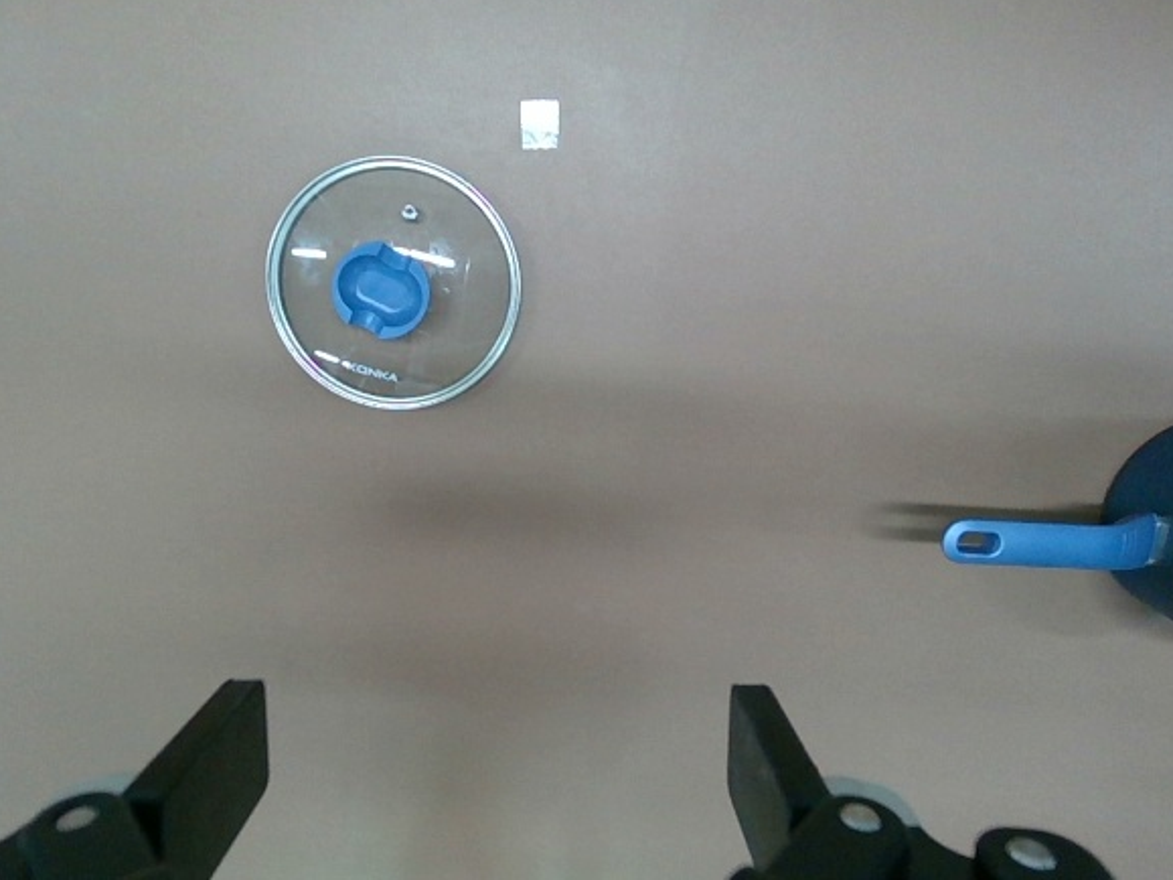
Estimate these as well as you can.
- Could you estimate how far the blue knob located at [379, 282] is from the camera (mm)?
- The camera is 509 mm from the blue knob located at [379, 282].
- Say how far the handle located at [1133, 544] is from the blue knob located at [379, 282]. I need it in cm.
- Best guess: 52.8 cm.
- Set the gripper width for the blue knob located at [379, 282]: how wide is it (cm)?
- Somewhere near 6.4 cm.
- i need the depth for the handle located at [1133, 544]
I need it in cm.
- 51.9 cm from the camera.
